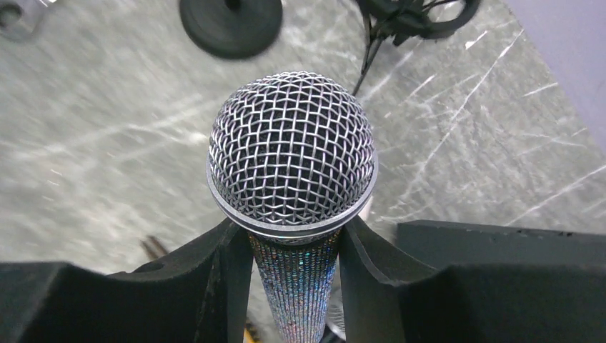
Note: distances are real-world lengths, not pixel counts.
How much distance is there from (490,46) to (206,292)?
48.3 centimetres

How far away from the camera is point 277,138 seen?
80 millimetres

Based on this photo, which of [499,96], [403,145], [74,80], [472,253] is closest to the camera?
[472,253]

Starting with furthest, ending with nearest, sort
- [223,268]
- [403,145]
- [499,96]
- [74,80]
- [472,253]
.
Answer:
[499,96], [403,145], [74,80], [472,253], [223,268]

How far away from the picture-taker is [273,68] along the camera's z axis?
0.35 metres

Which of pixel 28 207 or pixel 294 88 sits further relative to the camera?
pixel 28 207

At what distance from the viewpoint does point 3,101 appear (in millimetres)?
290

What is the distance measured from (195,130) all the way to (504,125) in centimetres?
39.8

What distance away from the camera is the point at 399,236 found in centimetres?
34.4

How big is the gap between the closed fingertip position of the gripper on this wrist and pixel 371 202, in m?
0.24

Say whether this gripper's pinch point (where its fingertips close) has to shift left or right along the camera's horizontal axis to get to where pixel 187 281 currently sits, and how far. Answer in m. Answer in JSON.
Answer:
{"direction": "left", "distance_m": 0.019}

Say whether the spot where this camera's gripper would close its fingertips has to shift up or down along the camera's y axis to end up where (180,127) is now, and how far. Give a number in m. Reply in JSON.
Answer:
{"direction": "up", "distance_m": 0.063}

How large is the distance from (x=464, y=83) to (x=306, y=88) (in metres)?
0.39

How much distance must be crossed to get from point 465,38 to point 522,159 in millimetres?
184

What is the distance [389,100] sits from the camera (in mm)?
382

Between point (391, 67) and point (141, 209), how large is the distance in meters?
0.33

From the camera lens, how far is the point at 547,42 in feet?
1.39

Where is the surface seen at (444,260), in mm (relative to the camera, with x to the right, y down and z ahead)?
(133, 89, 303)

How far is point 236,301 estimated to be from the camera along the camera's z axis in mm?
95

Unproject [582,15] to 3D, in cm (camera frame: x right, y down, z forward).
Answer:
(33.4, -18.9, 37.5)

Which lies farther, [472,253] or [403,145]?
[403,145]

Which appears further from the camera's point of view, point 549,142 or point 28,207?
point 549,142

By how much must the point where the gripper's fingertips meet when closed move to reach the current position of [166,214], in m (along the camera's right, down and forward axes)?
(-0.141, 0.028, 0.170)

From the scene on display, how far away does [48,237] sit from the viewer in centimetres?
29.5

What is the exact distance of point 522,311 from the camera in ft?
0.10

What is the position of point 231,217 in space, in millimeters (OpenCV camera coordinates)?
(-21, 13, 86)
